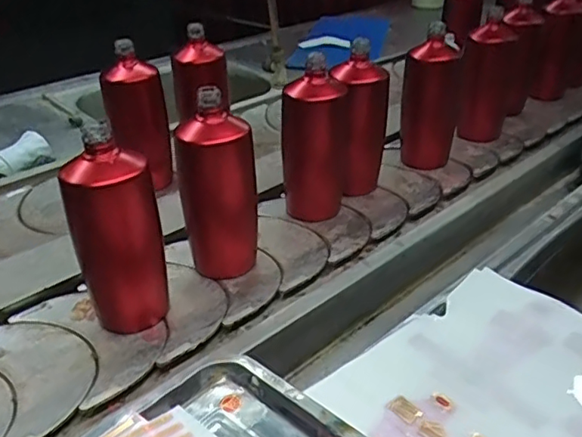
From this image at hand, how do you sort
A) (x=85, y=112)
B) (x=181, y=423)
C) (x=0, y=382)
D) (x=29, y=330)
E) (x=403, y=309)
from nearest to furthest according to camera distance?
(x=181, y=423) → (x=0, y=382) → (x=29, y=330) → (x=403, y=309) → (x=85, y=112)

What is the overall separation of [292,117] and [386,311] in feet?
0.873

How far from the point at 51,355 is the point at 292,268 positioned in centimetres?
27.0

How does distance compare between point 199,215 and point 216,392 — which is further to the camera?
point 199,215

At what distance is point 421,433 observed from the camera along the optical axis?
0.478 m

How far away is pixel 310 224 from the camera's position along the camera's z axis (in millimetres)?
770

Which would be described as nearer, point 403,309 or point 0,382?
point 0,382

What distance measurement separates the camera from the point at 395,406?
1.641 ft

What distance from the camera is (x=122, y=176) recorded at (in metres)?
0.524

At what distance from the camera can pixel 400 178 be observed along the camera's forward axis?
88.3cm

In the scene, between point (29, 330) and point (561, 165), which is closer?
point (29, 330)

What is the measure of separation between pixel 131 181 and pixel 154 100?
32.7 centimetres

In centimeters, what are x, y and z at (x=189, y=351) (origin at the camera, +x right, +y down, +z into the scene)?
(-9.8, 12.8, 55.6)

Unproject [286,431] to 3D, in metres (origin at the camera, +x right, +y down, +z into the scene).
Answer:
(-0.004, 0.160, 0.434)

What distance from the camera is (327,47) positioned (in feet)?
5.758

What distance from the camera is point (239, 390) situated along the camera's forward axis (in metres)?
0.470

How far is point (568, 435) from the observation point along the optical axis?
18.57 inches

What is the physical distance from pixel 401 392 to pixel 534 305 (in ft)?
0.587

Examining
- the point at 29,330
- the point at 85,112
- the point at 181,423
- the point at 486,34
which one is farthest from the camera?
the point at 85,112

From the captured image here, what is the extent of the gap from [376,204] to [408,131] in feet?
0.567

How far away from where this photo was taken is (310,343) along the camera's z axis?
64.8 centimetres

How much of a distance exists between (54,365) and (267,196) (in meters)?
0.371

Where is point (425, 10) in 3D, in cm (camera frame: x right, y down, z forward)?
(59.0, -91.6, 253.9)
